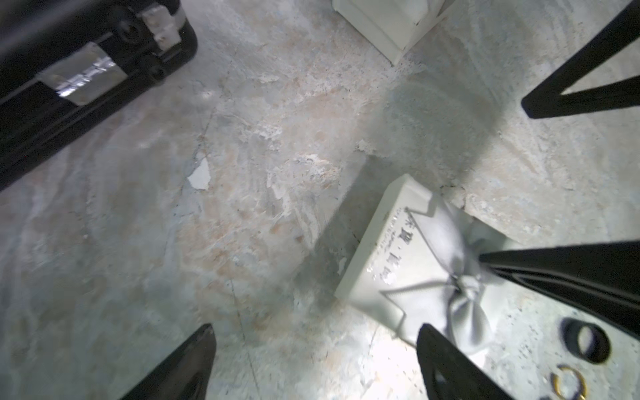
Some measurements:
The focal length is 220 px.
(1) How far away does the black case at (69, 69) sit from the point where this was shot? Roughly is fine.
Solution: 12 centimetres
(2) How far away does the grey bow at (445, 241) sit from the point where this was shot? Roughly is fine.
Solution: 11 centimetres
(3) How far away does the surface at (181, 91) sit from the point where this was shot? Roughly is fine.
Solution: 17 centimetres
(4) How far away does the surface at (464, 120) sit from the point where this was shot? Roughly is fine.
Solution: 17 centimetres
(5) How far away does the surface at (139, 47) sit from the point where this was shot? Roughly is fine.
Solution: 13 centimetres
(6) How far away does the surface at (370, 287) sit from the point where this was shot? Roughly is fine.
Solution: 11 centimetres
